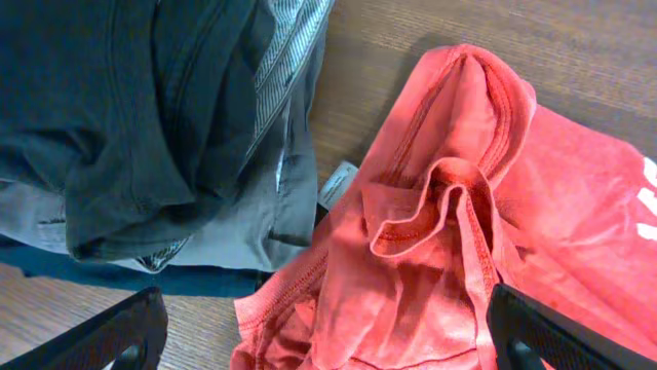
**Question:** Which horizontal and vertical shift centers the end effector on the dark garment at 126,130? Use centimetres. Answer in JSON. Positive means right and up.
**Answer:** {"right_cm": -9.5, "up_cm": 2.7}

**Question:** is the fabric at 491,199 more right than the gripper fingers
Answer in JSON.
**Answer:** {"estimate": true}

